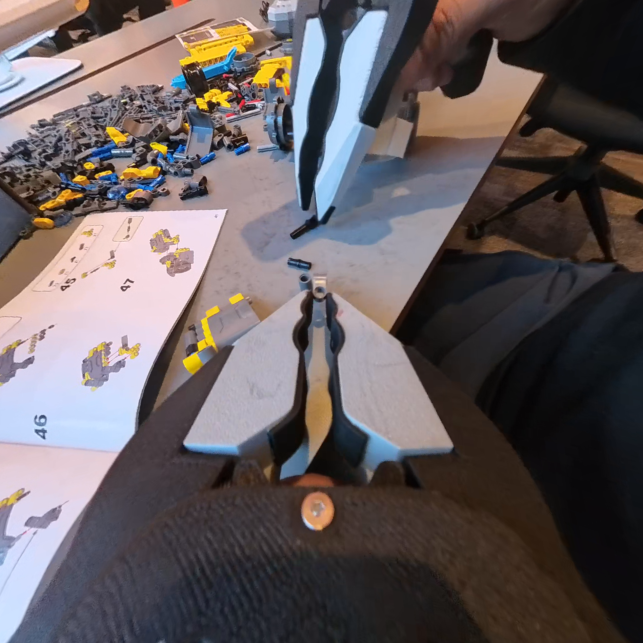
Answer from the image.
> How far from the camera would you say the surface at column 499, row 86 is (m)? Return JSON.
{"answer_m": 0.289}
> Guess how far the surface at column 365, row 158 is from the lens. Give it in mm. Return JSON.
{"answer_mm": 177}
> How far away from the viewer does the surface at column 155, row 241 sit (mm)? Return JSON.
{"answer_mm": 212}
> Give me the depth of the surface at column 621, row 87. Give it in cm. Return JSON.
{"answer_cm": 17.4}
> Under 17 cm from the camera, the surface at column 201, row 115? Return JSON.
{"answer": false}
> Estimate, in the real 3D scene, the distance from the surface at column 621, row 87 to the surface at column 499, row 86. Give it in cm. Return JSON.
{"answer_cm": 15.3}
